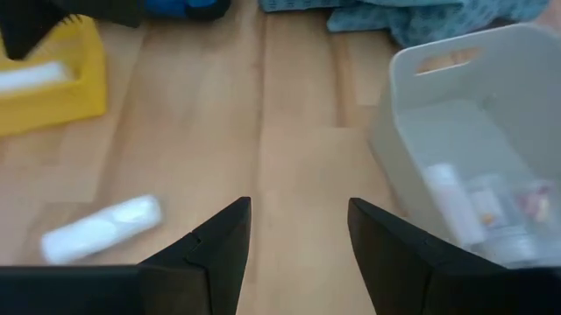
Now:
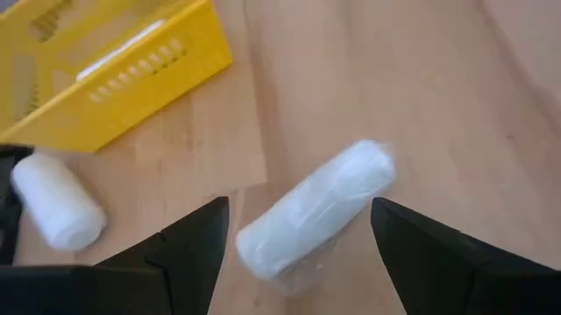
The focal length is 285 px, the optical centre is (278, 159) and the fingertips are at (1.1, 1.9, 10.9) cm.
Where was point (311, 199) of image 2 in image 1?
[98, 222]
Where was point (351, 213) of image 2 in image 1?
[123, 236]
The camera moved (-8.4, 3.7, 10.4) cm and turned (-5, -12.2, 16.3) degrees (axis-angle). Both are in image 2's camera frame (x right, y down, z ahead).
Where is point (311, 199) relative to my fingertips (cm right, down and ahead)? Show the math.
In image 1: (98, 222)
Lens distortion: small
With the camera's turn undone = (98, 222) rotated by (5, 12.2, -16.3) degrees = (194, 226)
Disparity in x = 194 - 311 = -117 px
Pixels from centre = 194 - 278 = -84 px
Depth = (focal length × move right - pixels from centre × move ahead) / disparity = (285 × (-8.4) - (-84) × 10.4) / (-117) = (-2394 - (-873.6)) / (-117) = -1520.4 / (-117) = 13.0 cm
Right of the camera = (x - centre x) × depth / focal length = (311 - 278) × 13.0 / 285 = 1.5 cm
Down from the camera = (y - centre y) × depth / focal length = (199 - 159) × 13.0 / 285 = 1.8 cm
From the fingertips = (right, down, depth) - fingertips = (1.5, 1.8, 13.0) - (1.1, 1.9, 10.9) = (0.4, -0.1, 2.1) cm
Between the fingers? no
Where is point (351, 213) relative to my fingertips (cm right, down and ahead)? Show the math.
In image 1: (123, 236)
Lens distortion: small
With the camera's turn undone = (123, 236) rotated by (5, 12.2, -16.3) degrees = (217, 233)
Disparity in x = 217 - 351 = -134 px
Pixels from centre = 217 - 278 = -61 px
Depth = (focal length × move right - pixels from centre × move ahead) / disparity = (285 × (-8.4) - (-61) × 10.4) / (-134) = (-2394 - (-634.4)) / (-134) = -1759.6 / (-134) = 13.1 cm
Right of the camera = (x - centre x) × depth / focal length = (351 - 278) × 13.1 / 285 = 3.4 cm
Down from the camera = (y - centre y) × depth / focal length = (213 - 159) × 13.1 / 285 = 2.5 cm
From the fingertips = (right, down, depth) - fingertips = (3.4, 2.5, 13.1) - (1.1, 1.9, 10.9) = (2.3, 0.6, 2.2) cm
Between the fingers? no
